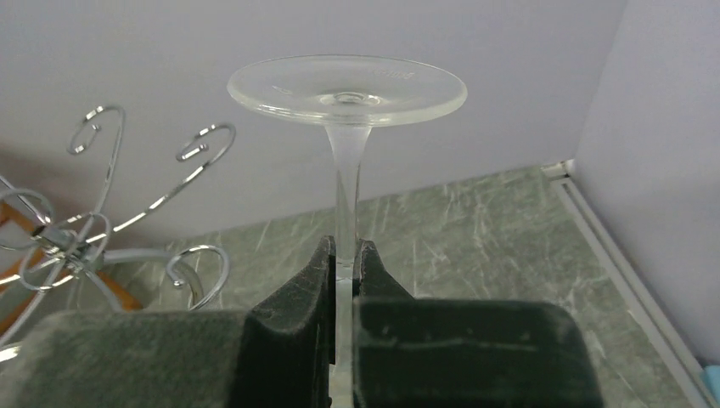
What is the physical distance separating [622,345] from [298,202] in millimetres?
494

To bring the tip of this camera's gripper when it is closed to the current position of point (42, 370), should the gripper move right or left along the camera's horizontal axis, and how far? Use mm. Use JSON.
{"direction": "left", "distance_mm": 21}

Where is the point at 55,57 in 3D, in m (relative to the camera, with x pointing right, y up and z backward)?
(-0.346, 0.161, -0.405)

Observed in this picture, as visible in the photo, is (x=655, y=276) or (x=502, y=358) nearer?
(x=502, y=358)

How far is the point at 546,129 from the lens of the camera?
0.571 m

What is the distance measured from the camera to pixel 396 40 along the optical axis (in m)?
0.439

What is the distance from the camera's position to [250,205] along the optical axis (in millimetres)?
624

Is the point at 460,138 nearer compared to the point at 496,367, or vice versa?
the point at 496,367

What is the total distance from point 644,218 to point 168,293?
699mm

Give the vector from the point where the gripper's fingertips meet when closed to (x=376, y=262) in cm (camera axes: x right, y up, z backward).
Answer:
(0.9, 0.0, 3.6)

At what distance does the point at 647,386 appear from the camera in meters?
0.398

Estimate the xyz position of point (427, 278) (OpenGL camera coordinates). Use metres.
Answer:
(0.087, -0.108, -0.525)

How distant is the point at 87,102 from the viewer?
1.474 ft

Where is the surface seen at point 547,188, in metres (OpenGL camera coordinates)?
(0.291, 0.023, -0.591)

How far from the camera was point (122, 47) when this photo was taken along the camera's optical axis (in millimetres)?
406

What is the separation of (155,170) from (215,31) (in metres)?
0.243

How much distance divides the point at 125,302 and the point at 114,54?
1.182ft

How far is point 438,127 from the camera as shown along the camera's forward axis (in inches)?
21.55

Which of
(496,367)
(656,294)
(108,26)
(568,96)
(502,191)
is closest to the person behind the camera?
(496,367)

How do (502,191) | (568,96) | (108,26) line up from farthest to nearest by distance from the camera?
(502,191) > (568,96) > (108,26)

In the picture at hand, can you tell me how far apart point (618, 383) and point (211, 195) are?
0.602 metres

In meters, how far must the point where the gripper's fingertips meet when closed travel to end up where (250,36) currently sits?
0.358

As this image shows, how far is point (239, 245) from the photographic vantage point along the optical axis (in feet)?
2.041

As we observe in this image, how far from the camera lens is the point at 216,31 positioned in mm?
405

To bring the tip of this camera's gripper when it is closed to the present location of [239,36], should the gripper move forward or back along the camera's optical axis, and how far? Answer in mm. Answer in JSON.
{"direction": "forward", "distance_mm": 265}

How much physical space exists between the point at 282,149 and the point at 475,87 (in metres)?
0.287

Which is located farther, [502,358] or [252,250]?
[252,250]
